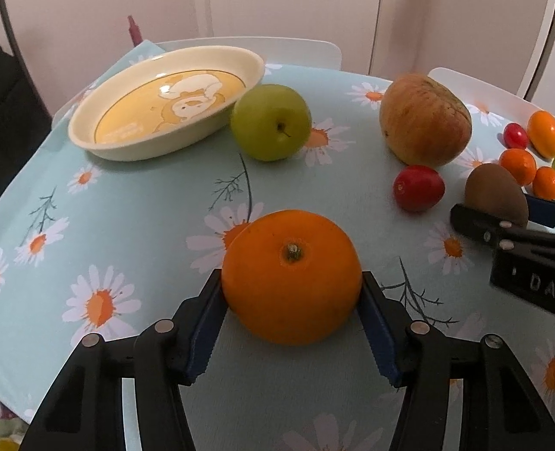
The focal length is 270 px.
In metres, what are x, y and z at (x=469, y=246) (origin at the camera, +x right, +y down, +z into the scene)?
(0.121, 0.015, 0.137)

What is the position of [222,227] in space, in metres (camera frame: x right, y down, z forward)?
(-0.032, 0.001, 0.154)

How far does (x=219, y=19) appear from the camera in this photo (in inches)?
36.41

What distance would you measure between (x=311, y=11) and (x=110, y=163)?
3.489 feet

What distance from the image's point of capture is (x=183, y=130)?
15.7 centimetres

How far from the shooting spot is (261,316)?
0.085 m

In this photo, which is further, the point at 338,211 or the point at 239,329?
the point at 338,211

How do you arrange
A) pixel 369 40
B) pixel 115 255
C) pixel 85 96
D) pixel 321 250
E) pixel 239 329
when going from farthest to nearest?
pixel 369 40 → pixel 85 96 → pixel 115 255 → pixel 239 329 → pixel 321 250

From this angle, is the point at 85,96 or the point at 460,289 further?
the point at 85,96

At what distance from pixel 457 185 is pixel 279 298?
0.168 meters

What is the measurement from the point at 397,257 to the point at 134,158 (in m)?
0.188

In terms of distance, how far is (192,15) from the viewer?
88.2cm

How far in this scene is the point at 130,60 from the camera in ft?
0.830

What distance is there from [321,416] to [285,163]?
156 millimetres

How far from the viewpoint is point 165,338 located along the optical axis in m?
0.069

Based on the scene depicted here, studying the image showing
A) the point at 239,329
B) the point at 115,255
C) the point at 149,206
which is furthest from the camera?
the point at 149,206

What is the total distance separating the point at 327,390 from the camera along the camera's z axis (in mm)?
101

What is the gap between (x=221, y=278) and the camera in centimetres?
9.8

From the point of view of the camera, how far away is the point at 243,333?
11.9 cm

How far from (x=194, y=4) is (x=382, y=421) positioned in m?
1.401

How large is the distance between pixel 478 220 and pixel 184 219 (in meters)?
0.175

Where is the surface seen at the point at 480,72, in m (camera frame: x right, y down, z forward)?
(0.436, -0.325, 0.376)

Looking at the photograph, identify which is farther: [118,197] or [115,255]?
[118,197]
